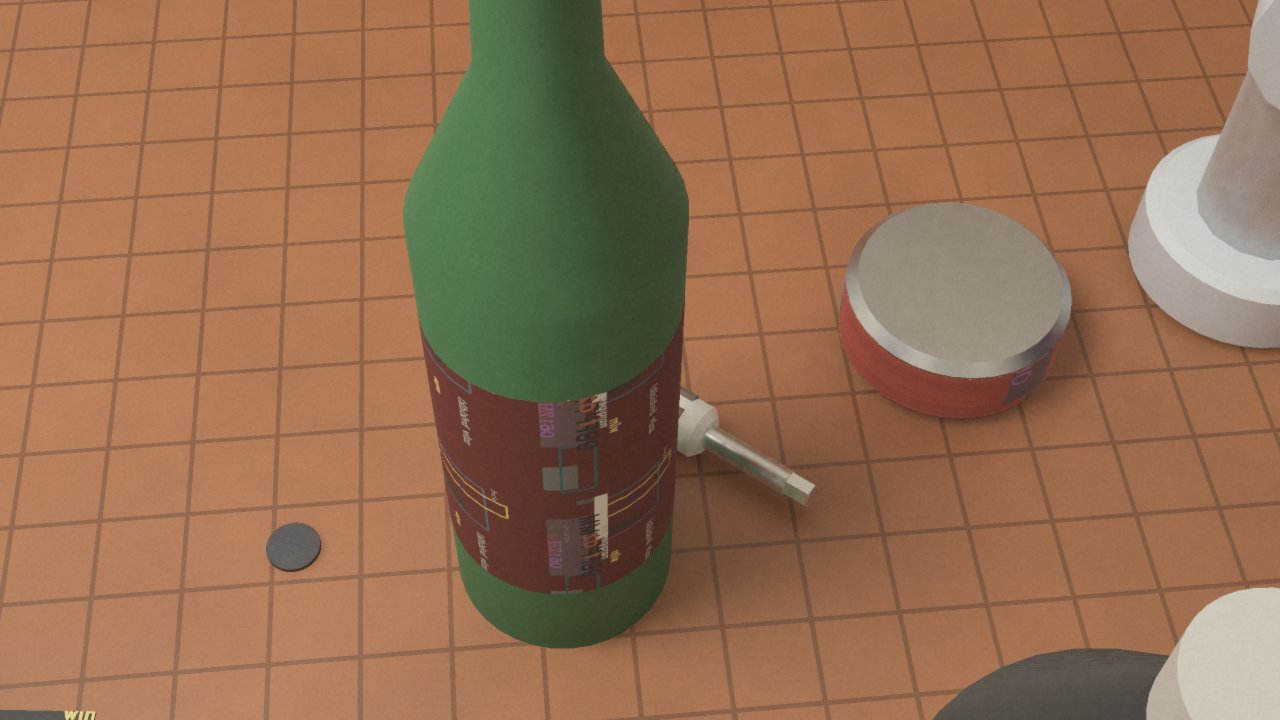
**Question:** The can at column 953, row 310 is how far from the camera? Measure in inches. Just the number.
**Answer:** 23.8

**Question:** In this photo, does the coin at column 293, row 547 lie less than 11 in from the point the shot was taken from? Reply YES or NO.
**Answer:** NO.

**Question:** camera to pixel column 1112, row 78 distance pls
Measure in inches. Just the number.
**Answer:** 28.6

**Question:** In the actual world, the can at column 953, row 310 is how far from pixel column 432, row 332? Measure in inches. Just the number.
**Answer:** 9.4

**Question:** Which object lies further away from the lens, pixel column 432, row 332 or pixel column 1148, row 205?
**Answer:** pixel column 1148, row 205

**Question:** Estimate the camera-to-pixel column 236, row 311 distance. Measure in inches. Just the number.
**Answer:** 25.3

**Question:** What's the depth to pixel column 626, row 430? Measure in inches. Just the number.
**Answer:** 18.1

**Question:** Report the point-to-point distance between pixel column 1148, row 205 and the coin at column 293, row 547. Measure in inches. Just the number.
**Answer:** 13.9

